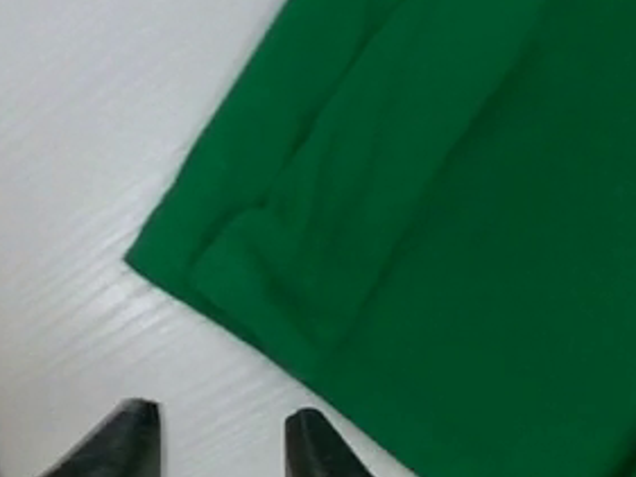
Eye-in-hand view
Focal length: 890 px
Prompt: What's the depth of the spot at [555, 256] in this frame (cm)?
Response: 27.0 centimeters

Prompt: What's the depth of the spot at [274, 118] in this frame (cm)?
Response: 26.9 centimeters

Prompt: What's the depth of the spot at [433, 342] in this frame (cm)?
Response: 27.5 centimeters

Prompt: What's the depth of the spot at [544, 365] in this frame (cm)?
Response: 27.3 centimeters

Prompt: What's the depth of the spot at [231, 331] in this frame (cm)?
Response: 27.9 centimeters

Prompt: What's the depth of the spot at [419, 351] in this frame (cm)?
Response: 27.5 centimeters

